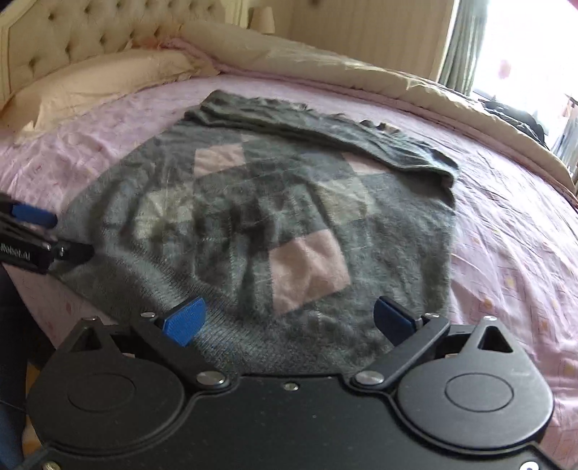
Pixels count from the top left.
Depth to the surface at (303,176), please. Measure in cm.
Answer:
27.6 centimetres, roughly.
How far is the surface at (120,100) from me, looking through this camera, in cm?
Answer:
That's 51.4 centimetres.
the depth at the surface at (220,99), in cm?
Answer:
Looks like 42.5 centimetres.
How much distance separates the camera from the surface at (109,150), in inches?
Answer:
The surface at (109,150) sits about 11.4 inches away.
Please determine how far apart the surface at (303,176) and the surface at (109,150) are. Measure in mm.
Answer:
It comes to 264 millimetres.
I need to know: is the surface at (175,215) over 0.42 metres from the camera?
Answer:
No
